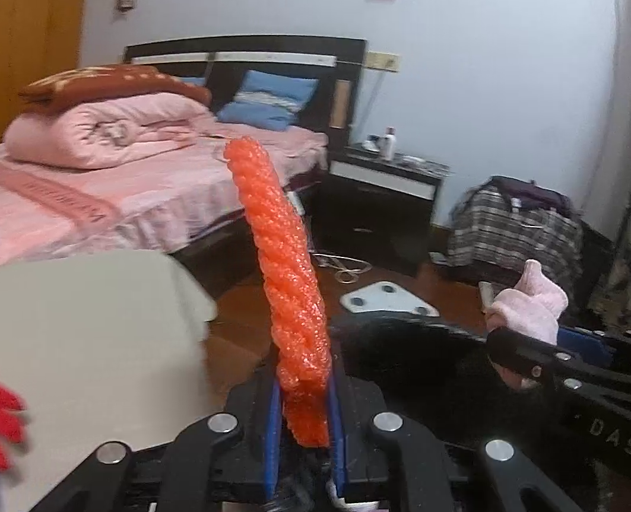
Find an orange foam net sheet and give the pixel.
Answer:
(285, 270)

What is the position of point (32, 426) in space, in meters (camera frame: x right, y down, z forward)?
(-0.234, 0.142, 0.209)

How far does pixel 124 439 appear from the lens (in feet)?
0.755

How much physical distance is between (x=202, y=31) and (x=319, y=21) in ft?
2.776

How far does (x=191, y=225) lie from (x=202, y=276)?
181 millimetres

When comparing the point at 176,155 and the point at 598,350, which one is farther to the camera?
the point at 176,155

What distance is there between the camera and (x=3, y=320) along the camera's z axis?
0.302 m

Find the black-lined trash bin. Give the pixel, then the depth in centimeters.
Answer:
(410, 347), 39.3 centimeters

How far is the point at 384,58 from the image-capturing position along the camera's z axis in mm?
1627

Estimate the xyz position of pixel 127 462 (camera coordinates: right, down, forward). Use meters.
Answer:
(-0.039, 0.044, 0.060)

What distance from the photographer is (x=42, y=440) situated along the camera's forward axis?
20.2 centimetres

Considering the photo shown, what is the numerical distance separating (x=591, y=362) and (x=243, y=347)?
101.9 cm

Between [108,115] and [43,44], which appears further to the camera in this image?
[43,44]

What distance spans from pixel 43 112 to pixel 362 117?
147.4 centimetres

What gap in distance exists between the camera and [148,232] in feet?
2.963

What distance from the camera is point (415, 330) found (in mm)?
389

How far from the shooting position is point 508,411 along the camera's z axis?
1.075 ft

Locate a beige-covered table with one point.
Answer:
(36, 318)

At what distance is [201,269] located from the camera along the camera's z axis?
3.699 ft

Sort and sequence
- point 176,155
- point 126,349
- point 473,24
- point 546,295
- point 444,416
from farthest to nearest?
point 473,24
point 176,155
point 444,416
point 126,349
point 546,295
